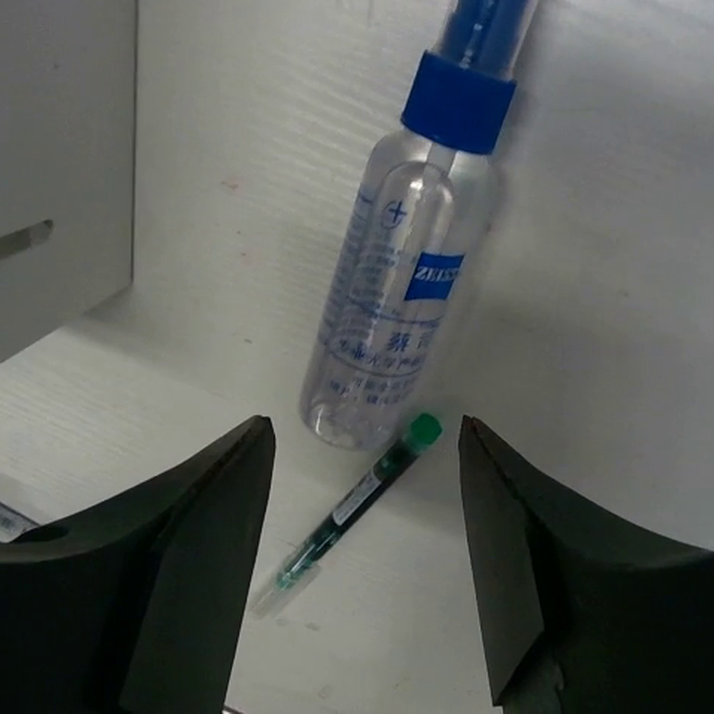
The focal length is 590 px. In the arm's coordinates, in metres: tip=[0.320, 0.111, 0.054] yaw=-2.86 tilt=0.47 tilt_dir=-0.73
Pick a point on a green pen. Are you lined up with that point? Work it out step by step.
Green pen: at (298, 568)
Going straight down, the gripper lands at: (385, 394)
Error right in the picture ≈ -0.045 m
Error up in the picture ≈ -0.108 m
Picture right, in the arm's axes = (cos(yaw), sin(yaw)) = (cos(-2.86), sin(-2.86)) = (-0.961, -0.278)
Picture up, in the arm's axes = (-sin(yaw), cos(yaw)) = (0.278, -0.961)
Move = error right × picture right + error up × picture up = -0.045 × (-0.961, -0.278) + (-0.108) × (0.278, -0.961) = (0.013, 0.116) m
New position = tip + move = (0.320, 0.111) + (0.013, 0.116) = (0.333, 0.227) m
Distance to move = √(0.013² + 0.116²) = 0.117 m
Lined up (within 0.02 m)? 0.117 ≥ 0.02, so no
